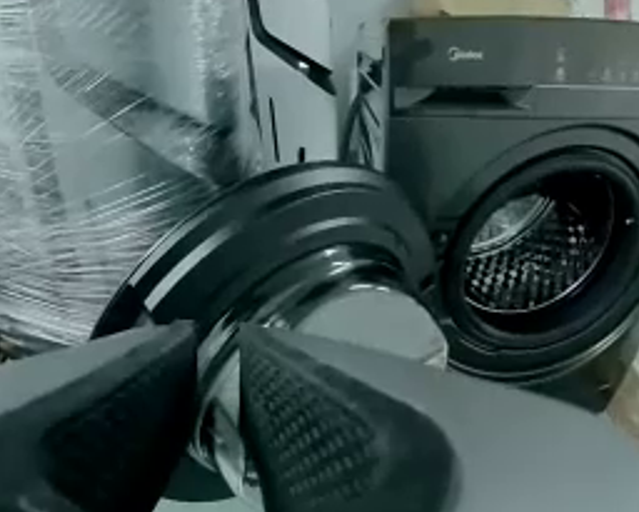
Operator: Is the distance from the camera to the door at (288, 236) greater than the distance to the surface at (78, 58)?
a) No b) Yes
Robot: a
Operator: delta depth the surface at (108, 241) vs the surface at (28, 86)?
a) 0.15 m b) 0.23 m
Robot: a
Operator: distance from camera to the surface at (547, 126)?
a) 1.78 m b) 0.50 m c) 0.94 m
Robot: b
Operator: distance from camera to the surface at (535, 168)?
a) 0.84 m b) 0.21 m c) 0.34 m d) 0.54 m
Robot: d
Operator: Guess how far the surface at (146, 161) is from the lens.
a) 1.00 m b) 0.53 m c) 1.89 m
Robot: b
